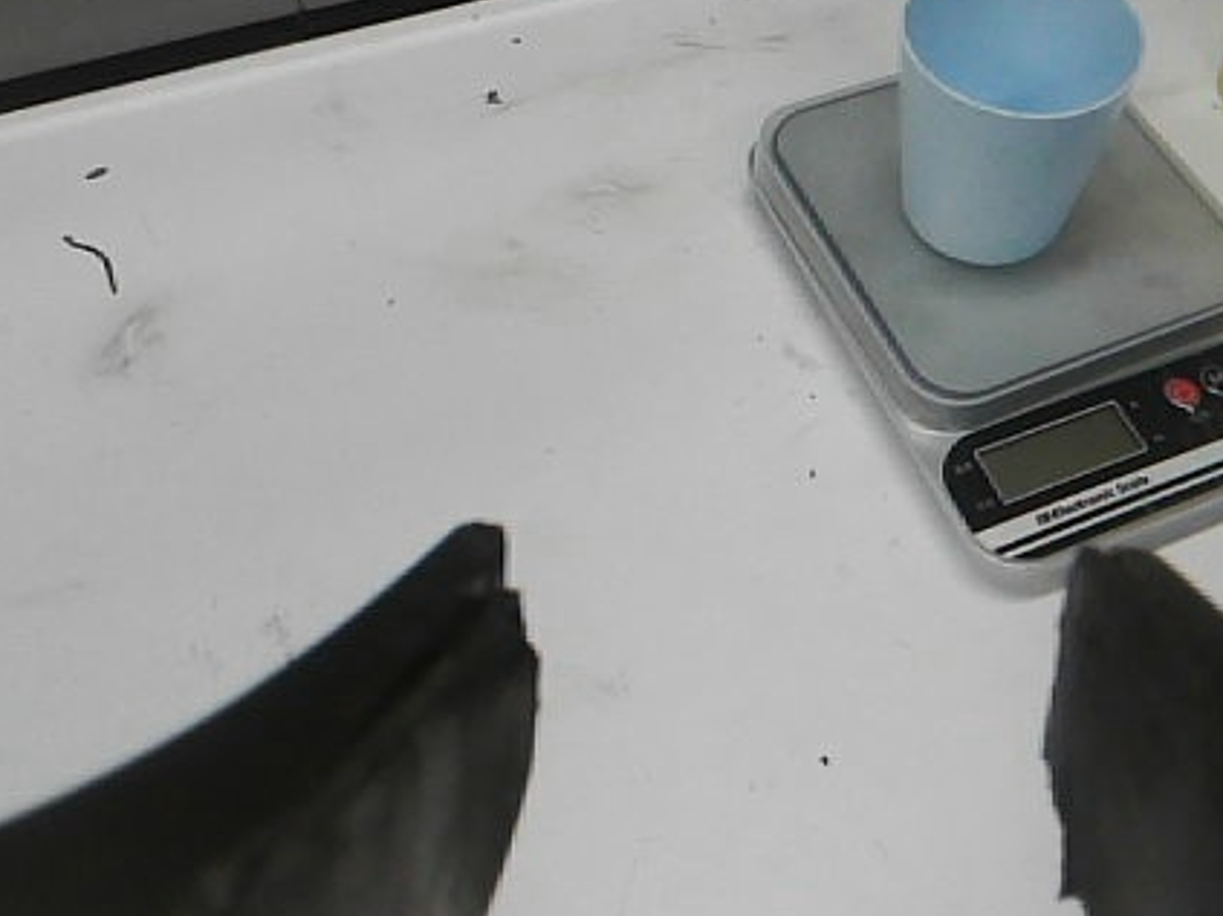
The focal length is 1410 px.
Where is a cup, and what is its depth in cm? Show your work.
Position in the image: (1022, 47)
Edge pixels: (900, 108), (1120, 108)
Size in the image = 1120 - 900 = 220 px
Real size ≈ 6.7 cm
Depth = focal length * real size / size in the image = 1410 * 6.7 / 220 = 42.9 cm
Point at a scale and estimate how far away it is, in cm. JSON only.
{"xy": [1103, 388], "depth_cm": 47.2}
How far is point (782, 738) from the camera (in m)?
0.412
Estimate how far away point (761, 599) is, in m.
0.440
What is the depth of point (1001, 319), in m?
0.469
